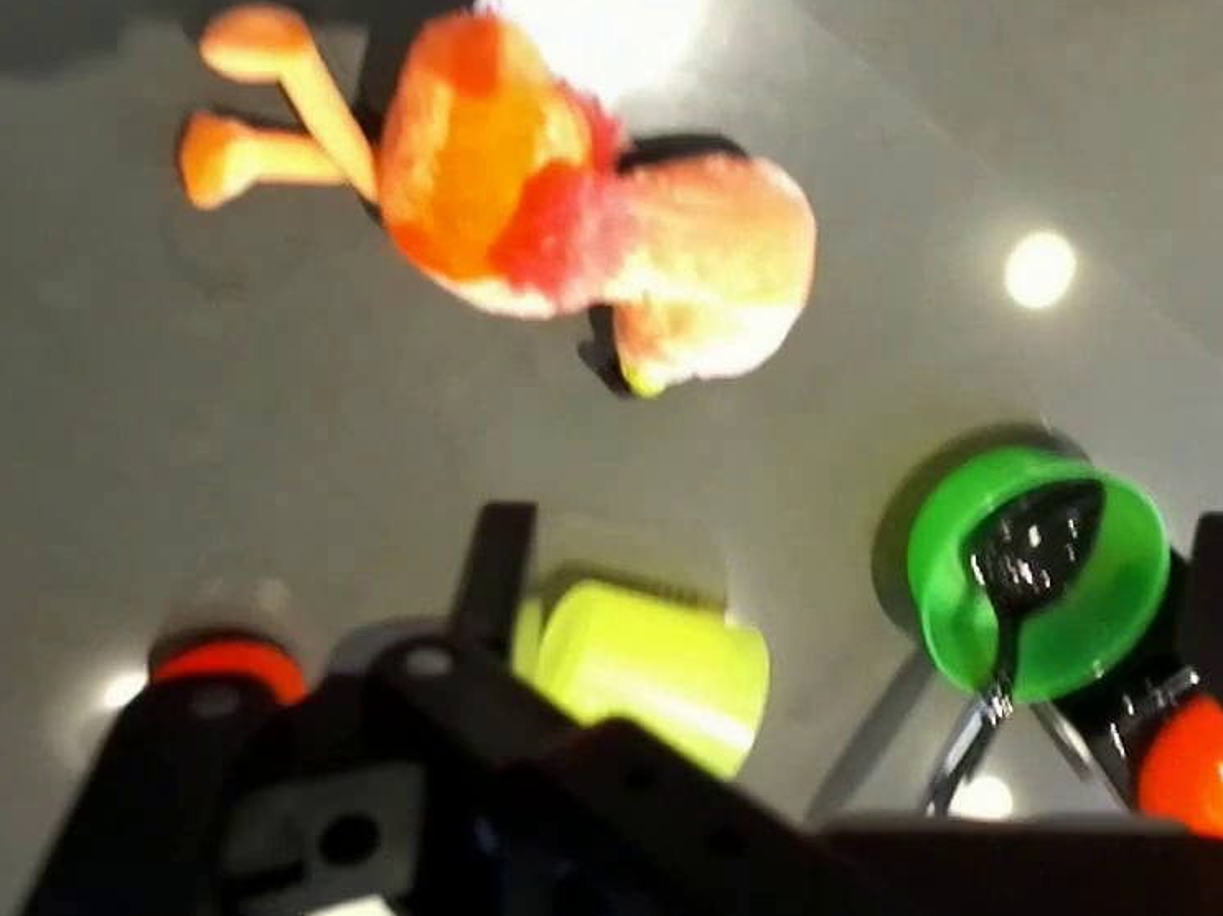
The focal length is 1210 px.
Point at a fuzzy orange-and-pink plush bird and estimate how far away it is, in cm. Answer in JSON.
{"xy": [538, 231], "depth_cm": 40.2}
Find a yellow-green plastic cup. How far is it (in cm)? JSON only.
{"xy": [633, 654], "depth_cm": 51.5}
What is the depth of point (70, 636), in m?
0.500
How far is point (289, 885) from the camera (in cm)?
11.1
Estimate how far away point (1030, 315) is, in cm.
54.6
